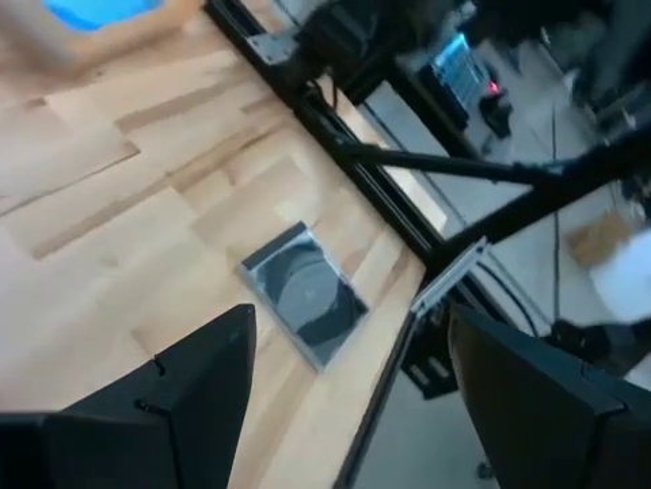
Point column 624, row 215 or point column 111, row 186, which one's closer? Pretty sure it's point column 111, row 186.
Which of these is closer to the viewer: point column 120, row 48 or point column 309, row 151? That would be point column 120, row 48.
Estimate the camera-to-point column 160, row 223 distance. Depth: 423 mm.
